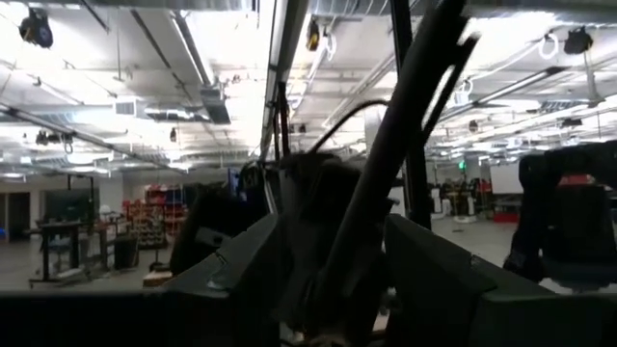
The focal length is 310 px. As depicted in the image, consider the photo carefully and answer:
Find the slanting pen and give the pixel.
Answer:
(395, 165)

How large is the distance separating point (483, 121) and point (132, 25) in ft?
18.334

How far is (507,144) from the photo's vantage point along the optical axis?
219.16 inches

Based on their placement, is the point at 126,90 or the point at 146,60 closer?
the point at 146,60

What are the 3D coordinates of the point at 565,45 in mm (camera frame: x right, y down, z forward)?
(3343, -1711, 4052)

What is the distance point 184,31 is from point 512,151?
562.3cm

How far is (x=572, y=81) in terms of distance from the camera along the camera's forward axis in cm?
490.4

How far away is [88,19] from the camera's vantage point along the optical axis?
3132 millimetres

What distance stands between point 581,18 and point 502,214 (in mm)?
3527

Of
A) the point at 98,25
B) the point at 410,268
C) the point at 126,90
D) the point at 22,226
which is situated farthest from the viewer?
the point at 22,226

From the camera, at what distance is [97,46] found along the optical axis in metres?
3.571

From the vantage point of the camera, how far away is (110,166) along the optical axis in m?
5.265

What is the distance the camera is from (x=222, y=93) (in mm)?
4475

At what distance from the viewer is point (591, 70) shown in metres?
4.626

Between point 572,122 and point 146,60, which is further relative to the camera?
point 572,122

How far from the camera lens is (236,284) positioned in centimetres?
6.0

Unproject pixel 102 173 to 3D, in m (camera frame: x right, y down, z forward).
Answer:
(-3.514, -0.037, 5.231)

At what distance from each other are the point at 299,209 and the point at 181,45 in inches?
158.38
